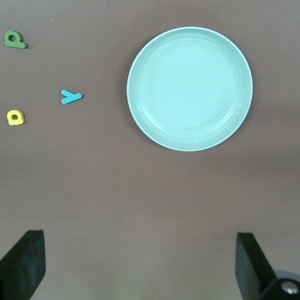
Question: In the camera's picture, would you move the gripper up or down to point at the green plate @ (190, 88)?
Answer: Up

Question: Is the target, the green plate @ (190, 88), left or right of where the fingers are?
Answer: Right

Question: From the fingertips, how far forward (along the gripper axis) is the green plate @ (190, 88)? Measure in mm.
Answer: Around 381 mm

